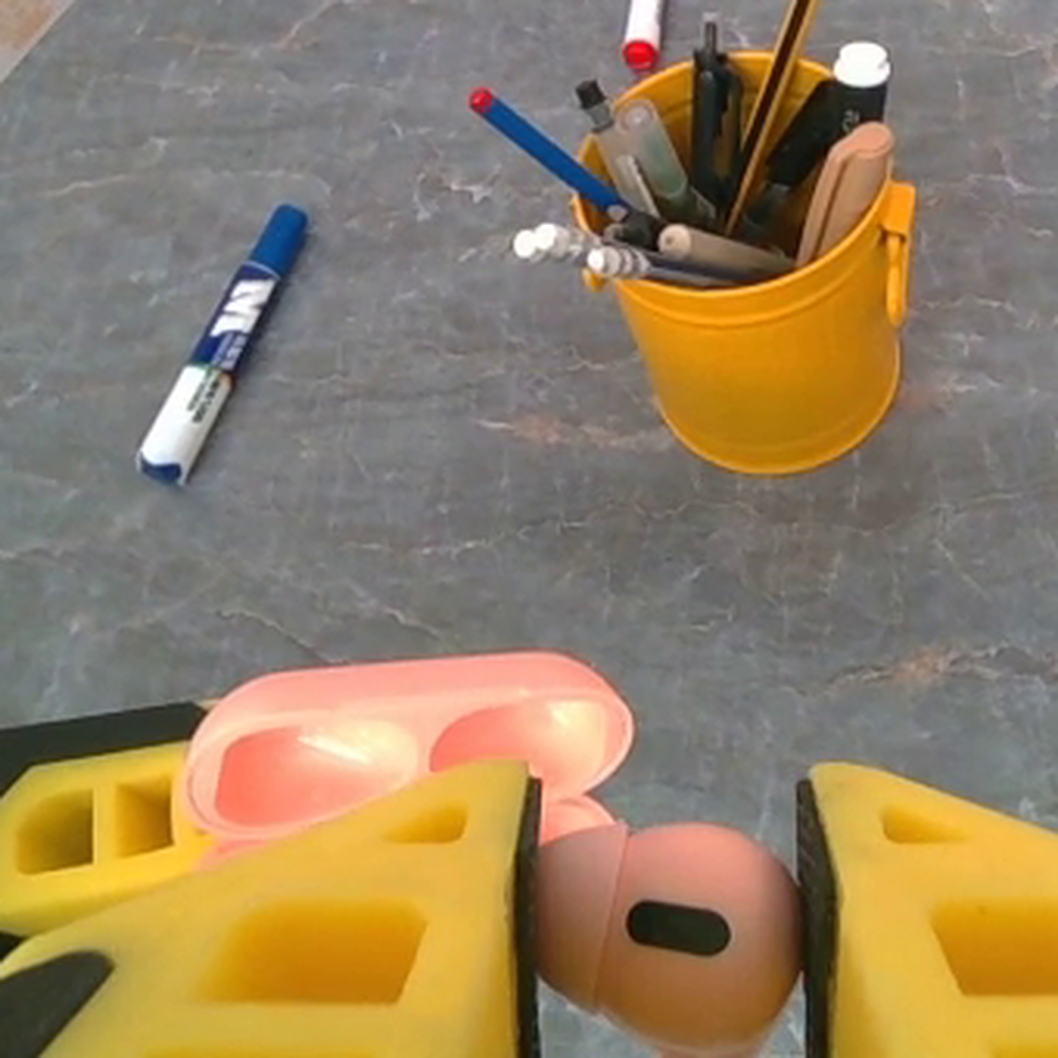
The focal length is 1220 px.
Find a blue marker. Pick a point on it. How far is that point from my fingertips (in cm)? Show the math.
Where the fingertips would meet: at (683, 820), depth ≈ 9.3 cm
Blue marker: at (185, 421), depth ≈ 47.1 cm
Ahead = object depth − fingertip depth = 47.1 − 9.3 = 37.8 cm
Right of the fingertips ≈ -19.2 cm
Down from the fingertips ≈ -1.3 cm
Total distance = √(ahead² + right² + down²) = √(37.8² + (-19.2)² + (-1.3)²) = 42.4 cm
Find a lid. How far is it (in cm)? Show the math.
Pixel: (297, 748)
Edge pixels: (187, 755), (628, 742)
Size in the image = √((628 − 187)² + (755 − 742)²) = 441 px
Real size ≈ 6.0 cm
Distance = focal length × real size / size in the image = 1220 × 6.0 / 441 = 16.6 cm
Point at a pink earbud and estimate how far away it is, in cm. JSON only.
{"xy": [670, 931], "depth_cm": 8.5}
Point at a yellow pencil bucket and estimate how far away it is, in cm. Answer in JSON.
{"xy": [773, 374], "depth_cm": 37.8}
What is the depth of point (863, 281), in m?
0.359
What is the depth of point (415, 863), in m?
0.073
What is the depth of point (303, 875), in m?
0.072
